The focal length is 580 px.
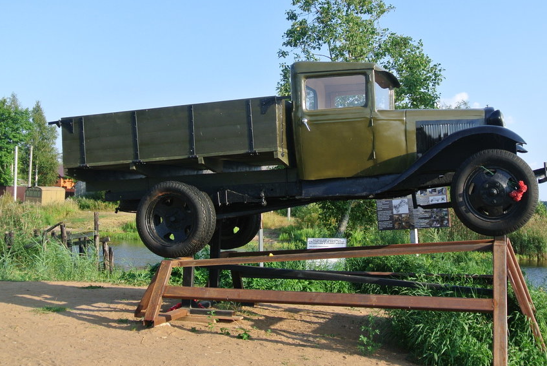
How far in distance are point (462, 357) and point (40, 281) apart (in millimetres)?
8420

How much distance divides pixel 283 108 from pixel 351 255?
5.70ft

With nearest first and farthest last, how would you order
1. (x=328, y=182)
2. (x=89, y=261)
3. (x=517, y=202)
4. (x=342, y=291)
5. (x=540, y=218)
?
(x=517, y=202) < (x=328, y=182) < (x=342, y=291) < (x=89, y=261) < (x=540, y=218)

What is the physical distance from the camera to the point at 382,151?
20.3ft

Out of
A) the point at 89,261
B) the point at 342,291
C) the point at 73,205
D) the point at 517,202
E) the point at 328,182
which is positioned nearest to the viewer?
the point at 517,202

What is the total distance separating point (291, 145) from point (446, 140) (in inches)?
68.3

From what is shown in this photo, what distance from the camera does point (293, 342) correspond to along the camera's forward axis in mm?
6393

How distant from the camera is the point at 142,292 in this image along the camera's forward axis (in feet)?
31.8

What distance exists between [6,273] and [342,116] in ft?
28.9

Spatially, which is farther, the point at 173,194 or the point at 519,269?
the point at 173,194

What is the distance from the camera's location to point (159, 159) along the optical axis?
650 centimetres

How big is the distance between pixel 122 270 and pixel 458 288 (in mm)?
9714

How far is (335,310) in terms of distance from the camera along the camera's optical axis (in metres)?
8.04

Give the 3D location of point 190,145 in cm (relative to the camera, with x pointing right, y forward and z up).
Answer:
(-90, 639, 41)

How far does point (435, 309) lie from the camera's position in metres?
5.37

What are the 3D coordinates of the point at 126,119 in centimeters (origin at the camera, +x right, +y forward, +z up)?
(-167, 666, 72)

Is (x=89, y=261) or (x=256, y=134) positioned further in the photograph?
(x=89, y=261)

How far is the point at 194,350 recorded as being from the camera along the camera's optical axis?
237 inches

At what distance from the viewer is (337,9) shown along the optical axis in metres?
14.6

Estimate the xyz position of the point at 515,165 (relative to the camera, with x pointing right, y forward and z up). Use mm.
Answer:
(2259, 5386, 166)

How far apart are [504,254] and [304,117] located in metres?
2.42

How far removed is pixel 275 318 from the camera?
7.48 m

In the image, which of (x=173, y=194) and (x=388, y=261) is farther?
(x=388, y=261)
